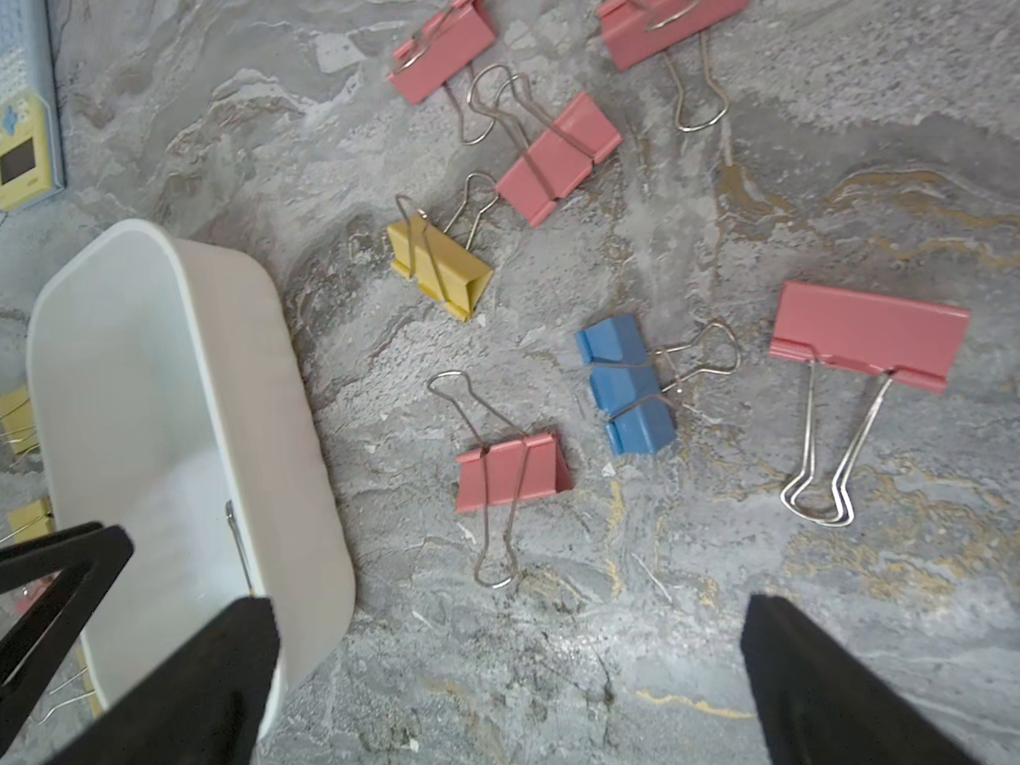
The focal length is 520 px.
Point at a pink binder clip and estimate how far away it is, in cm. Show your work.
Location: (869, 333)
Endpoints: (839, 526), (875, 295)
Size in pixels = sqrt((875 - 839)**2 + (526 - 295)**2) = 234 px
Real size ~ 8.0 cm
Distance from the camera = focal length * real size / size in pixels = 520 * 8.0 / 234 = 17.8 cm
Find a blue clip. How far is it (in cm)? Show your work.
Location: (613, 349)
Endpoints: (594, 398), (655, 377)
Size in pixels = sqrt((655 - 594)**2 + (398 - 377)**2) = 65 px
Real size ~ 2.7 cm
Distance from the camera = focal length * real size / size in pixels = 520 * 2.7 / 65 = 21.6 cm
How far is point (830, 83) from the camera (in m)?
0.18
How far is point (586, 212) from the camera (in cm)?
22.5
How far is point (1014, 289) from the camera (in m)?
0.17
